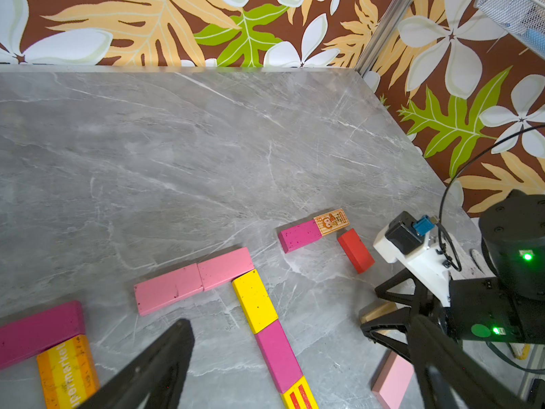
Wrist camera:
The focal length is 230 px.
(1) Is the inner pink block at [226, 268] less than 400mm from where the fingers end? True or false?
Solution: True.
(2) In image space from the wrist cam, does the gripper go up or down toward the orange-and-yellow block at [67, 372]? Reply in plain English.
Solution: Looks like down.
(3) How far does the TCP still need to travel forward to reach the level of the separate magenta block at [299, 236]? Reply in plain English.
Solution: Roughly 209mm.
(4) Robot, how far forward along the approach axis is the red block at [356, 251] from your fingertips? Reply in plain English.
Solution: It's 222mm.
(5) Is the target, the orange-and-yellow block at [67, 372], left or right of where the fingers are? Reply in plain English.
Solution: Should be left.
(6) The printed wood block at [331, 222], left or right of the fingertips, and how much? Reply in plain English.
Solution: Just about 50mm right.
(7) Tell me the sideways distance I'd have to cover to line up with the red block at [356, 251]. Reply in plain English.
Solution: For the red block at [356, 251]: 88mm right.
(8) how far to the outer pink block at [168, 288] from the fingertips
Reply in plain English.
Solution: roughly 202mm
